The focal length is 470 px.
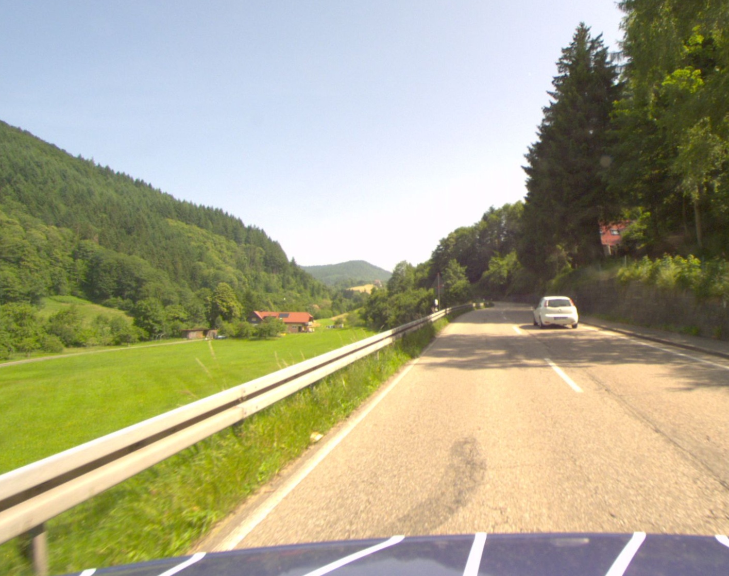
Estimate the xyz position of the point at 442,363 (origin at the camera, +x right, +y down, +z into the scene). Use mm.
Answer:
(2035, 1894, 11501)

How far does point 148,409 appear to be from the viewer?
1987 inches

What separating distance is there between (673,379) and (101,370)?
89.1 m

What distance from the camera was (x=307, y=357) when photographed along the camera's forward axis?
7865 centimetres

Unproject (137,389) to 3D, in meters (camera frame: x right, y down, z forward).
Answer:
(-25.09, 12.01, 63.38)

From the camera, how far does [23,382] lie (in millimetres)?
75317

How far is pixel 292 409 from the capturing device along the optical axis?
578cm

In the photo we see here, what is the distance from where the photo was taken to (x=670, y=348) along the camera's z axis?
37.7 feet

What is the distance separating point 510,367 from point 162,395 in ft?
178

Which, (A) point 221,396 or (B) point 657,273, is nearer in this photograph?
(B) point 657,273

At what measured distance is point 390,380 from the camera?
9.52 m

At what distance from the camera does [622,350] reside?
11.6 metres

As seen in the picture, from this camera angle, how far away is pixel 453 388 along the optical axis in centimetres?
837

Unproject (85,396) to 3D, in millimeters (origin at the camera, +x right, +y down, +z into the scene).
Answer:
(-28323, 11833, 59333)

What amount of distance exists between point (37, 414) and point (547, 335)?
164 ft

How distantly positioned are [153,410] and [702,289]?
48.5m

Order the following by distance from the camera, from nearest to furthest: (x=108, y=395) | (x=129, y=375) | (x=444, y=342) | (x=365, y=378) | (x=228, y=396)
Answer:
(x=365, y=378)
(x=444, y=342)
(x=228, y=396)
(x=108, y=395)
(x=129, y=375)

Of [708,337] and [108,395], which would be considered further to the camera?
[108,395]

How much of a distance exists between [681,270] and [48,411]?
55.9m

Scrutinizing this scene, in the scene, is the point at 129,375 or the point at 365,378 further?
the point at 129,375

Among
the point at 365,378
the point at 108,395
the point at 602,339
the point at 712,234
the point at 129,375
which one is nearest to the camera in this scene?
the point at 365,378

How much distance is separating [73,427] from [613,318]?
142 feet

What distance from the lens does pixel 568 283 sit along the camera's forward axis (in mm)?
38877
